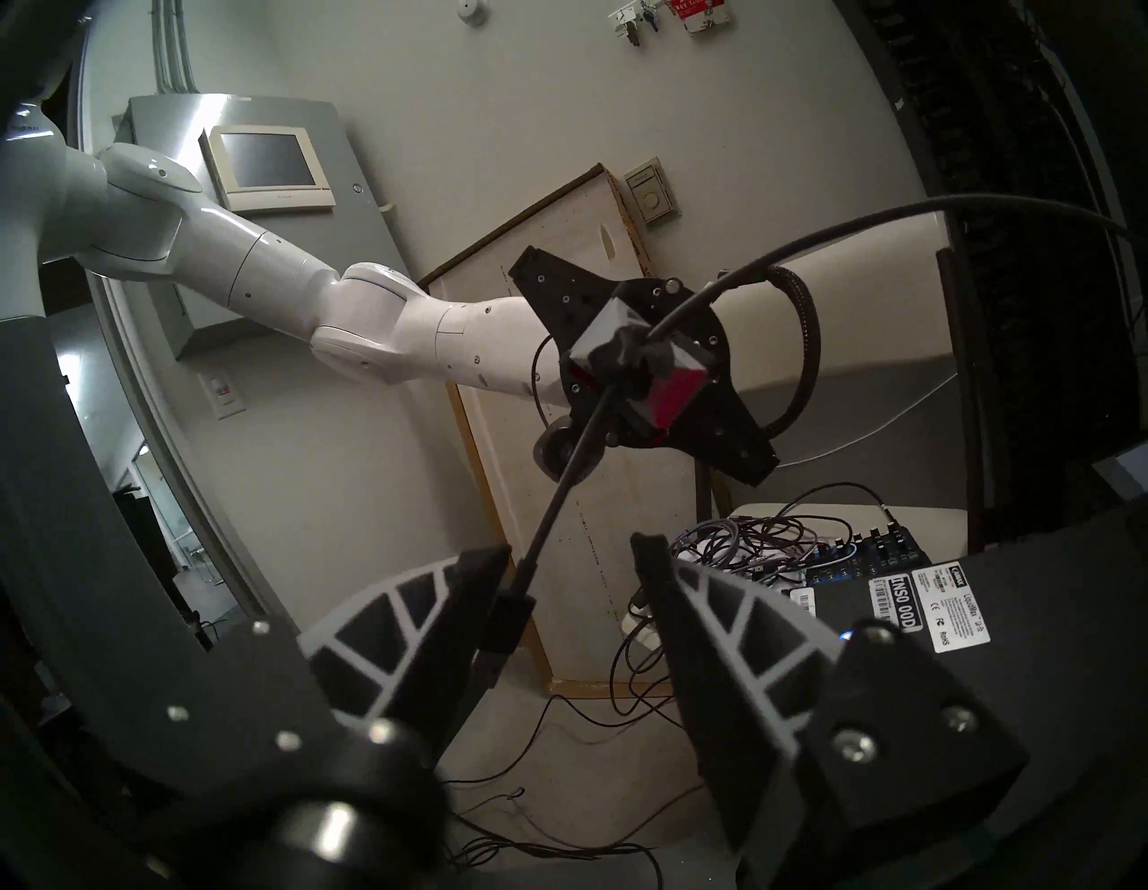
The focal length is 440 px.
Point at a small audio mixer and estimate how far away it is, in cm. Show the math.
Pixel: (879, 554)
Opposite edges: (805, 566), (917, 544)
Apparent span = √((917 - 805)² + (566 - 544)²) = 114 px
Actual span ≈ 14.6 cm
Distance = focal length · actual span / apparent span = 440 · 14.6 / 114 = 56.4 cm
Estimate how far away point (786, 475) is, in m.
1.070
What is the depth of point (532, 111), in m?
1.001
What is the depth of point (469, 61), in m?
1.005
